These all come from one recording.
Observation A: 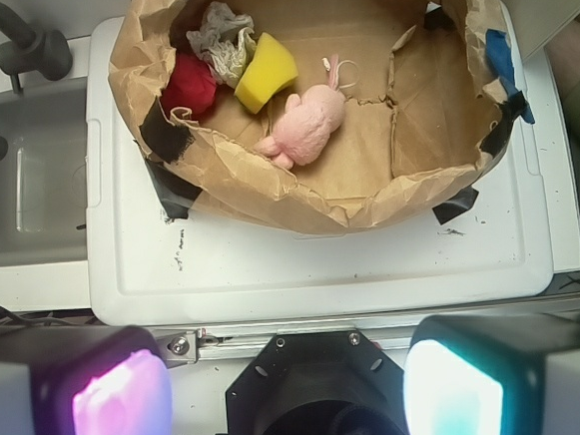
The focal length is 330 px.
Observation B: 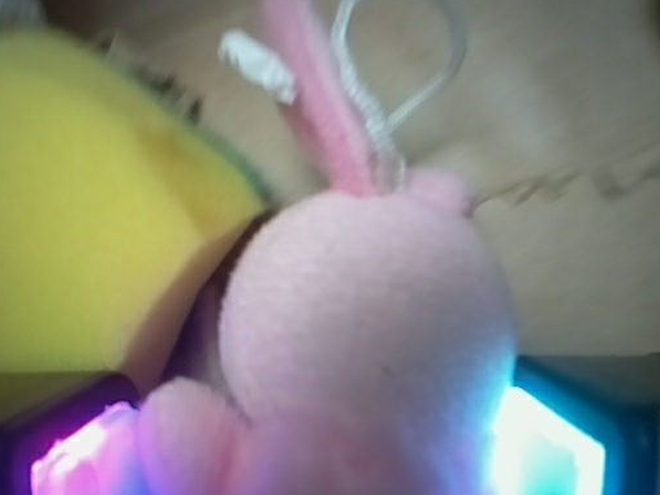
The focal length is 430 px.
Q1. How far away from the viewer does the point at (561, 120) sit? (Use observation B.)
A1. 3.3 in

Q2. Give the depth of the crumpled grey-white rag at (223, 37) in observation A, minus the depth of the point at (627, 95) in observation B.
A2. 6.8 in

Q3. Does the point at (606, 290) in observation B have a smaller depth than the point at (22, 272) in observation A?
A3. yep

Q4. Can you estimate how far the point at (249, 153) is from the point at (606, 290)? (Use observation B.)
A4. 2.9 in

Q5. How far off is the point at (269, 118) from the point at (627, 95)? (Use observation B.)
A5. 2.8 in

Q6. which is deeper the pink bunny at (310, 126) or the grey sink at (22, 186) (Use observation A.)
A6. the grey sink

